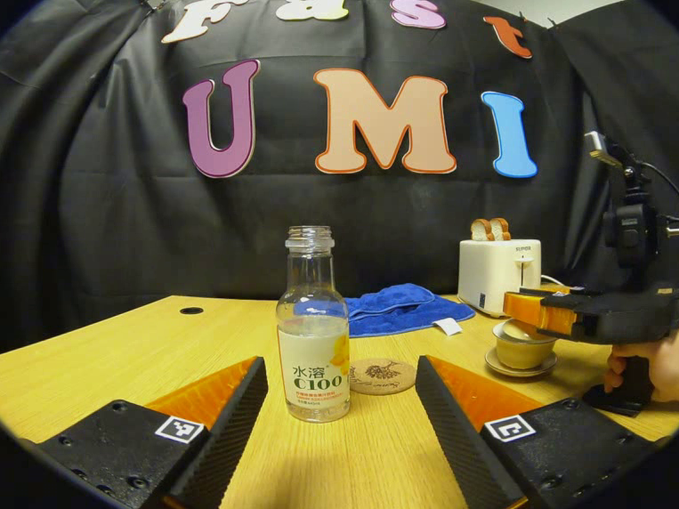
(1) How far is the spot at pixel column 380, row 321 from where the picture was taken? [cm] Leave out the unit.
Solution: 50.4
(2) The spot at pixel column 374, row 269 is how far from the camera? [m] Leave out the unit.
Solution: 0.661
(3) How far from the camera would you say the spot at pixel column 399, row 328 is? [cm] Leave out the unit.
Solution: 47.6
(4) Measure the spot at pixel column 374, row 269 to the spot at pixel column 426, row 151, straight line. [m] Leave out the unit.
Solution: 0.339
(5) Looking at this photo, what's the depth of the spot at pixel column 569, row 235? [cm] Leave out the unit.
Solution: 66.8
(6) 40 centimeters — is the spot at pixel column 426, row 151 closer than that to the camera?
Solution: no
